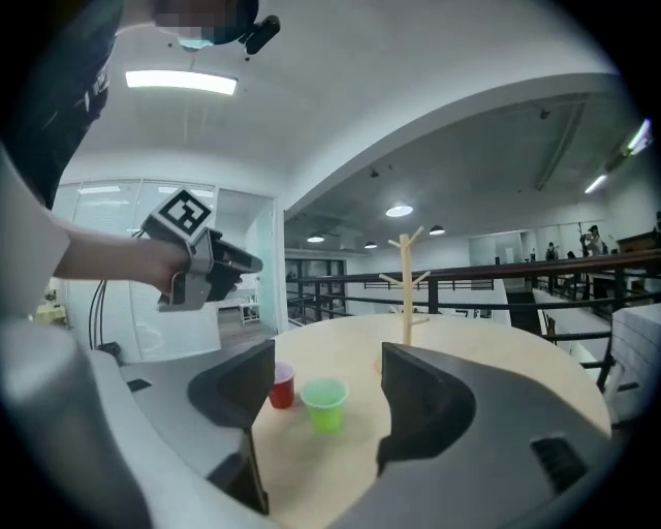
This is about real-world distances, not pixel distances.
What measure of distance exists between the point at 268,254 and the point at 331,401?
92.97 inches

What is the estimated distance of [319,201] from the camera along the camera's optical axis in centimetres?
414.6

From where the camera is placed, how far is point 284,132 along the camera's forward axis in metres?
2.01

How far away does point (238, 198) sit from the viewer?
2020 mm

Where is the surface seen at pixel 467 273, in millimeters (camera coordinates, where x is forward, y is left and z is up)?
(739, -818, -38)

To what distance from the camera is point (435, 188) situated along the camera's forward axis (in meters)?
3.32

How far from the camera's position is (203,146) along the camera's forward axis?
155.9 cm

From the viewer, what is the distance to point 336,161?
57.31 inches

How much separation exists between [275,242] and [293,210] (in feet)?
1.96

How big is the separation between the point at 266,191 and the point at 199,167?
104.9 cm

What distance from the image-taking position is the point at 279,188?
225.7 centimetres

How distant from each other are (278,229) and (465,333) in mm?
2323

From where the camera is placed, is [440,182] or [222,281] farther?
[440,182]

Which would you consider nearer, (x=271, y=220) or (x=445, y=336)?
(x=445, y=336)

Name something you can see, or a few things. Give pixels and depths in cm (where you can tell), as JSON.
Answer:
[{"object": "green cup", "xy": [324, 403]}, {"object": "red cup", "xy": [281, 384], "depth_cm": 22.0}]

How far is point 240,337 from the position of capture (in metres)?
2.27

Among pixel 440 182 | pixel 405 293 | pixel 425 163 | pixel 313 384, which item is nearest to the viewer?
pixel 313 384

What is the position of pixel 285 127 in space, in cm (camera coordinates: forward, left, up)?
(190.4, 67.2, 217.6)
